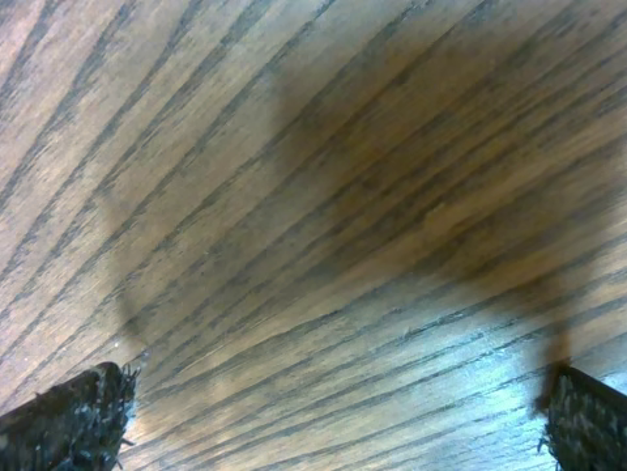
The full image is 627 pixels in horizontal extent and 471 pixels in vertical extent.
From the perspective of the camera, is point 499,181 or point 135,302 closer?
point 499,181

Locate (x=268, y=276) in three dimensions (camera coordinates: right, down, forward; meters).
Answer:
(-0.010, 0.009, 0.097)

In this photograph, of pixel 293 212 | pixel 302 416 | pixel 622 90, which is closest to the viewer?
pixel 622 90

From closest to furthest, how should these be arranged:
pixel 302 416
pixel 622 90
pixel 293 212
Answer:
pixel 622 90, pixel 293 212, pixel 302 416

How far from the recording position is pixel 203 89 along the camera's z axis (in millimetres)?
84

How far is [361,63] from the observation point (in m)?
0.076

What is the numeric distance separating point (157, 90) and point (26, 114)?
32mm

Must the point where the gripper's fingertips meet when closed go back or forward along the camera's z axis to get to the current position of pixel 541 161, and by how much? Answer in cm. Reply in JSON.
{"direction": "back", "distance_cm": 2.0}

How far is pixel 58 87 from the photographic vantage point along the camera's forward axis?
0.091m

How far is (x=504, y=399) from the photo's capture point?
0.096 m

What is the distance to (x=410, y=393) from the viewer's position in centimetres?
10.1

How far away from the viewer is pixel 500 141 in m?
0.075

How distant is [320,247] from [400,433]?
0.178ft

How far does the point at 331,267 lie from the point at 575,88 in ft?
0.189

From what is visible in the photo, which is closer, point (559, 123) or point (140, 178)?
point (559, 123)

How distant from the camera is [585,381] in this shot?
3.16 inches

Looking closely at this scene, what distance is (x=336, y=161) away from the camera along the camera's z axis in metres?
0.084

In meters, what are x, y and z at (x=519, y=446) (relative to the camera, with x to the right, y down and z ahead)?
(0.051, 0.052, 0.100)

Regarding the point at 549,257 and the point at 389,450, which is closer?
the point at 549,257

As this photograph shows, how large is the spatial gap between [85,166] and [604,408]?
4.54 inches

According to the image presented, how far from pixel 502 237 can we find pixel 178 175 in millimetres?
69

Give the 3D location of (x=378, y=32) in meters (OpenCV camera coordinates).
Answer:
(0.011, -0.036, 0.073)

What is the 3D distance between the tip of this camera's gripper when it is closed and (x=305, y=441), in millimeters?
31

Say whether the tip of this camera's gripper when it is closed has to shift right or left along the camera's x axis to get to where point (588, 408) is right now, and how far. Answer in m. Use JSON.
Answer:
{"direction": "right", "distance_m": 0.045}

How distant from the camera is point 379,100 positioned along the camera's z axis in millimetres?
78

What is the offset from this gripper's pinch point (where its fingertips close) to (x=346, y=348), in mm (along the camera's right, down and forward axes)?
(1, -8, 6)
